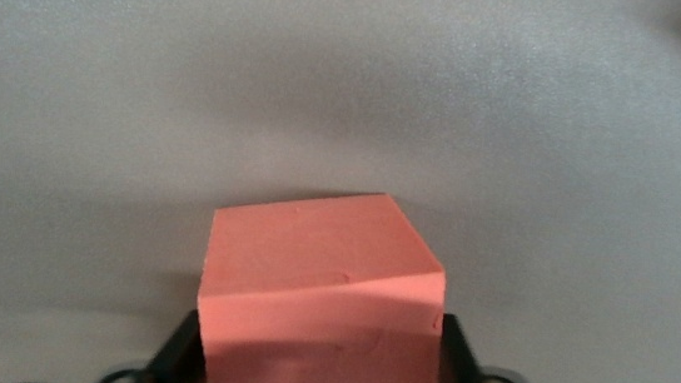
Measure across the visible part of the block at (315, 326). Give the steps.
True span ≈ 6.2 cm
Opposite edges: (200, 326), (441, 326)
Span in pixels = 441 − 200 = 241 px
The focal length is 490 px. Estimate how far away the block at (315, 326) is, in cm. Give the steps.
Distance = focal length × true span ÷ span in pixels = 490 × 6.2 ÷ 241 = 12.6 cm
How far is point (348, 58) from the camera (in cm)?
16.4
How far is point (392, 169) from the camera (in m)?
0.179
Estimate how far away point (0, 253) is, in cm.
16.1
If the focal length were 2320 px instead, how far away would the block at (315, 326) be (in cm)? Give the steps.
Distance = focal length × true span ÷ span in pixels = 2320 × 6.2 ÷ 241 = 59.7 cm
